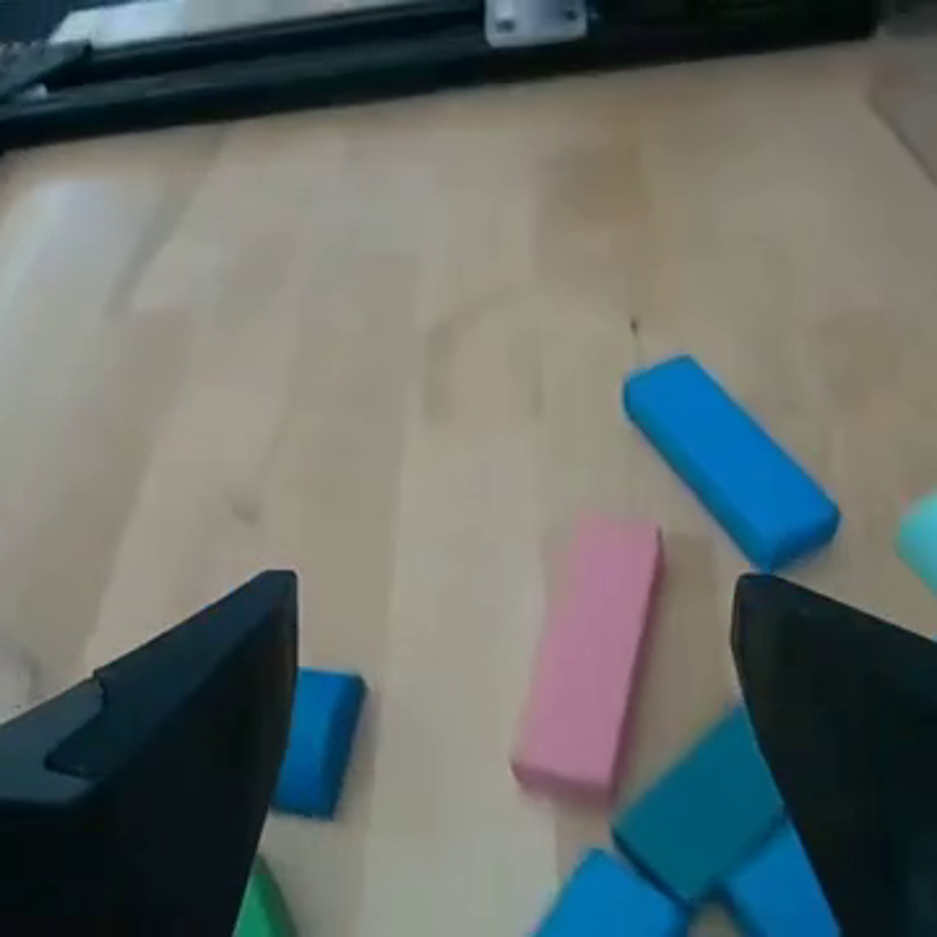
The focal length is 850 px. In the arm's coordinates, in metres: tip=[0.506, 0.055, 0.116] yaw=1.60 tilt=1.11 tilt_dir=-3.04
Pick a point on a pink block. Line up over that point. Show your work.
Pink block: at (568, 756)
Spot straight below the gripper: (566, 880)
Gap right in the image: about 0.004 m
Gap up in the image: about 0.027 m
Image right, in the arm's axes = (cos(yaw), sin(yaw)) = (cos(1.60), sin(1.60)) = (-0.029, 1.000)
Image up, in the arm's axes = (-sin(yaw), cos(yaw)) = (-1.000, -0.029)
Move = gap right * image right + gap up * image up = 0.004 * (-0.029, 1.000) + 0.027 * (-1.000, -0.029) = (-0.027, 0.003) m
Target = tip + move = (0.506, 0.055) + (-0.027, 0.003) = (0.479, 0.058) m
Length of the move = sqrt((-0.027)^2 + 0.003^2) = 0.027 m
Lined up before moving (within 0.02 m)? 0.027 >= 0.02, so no
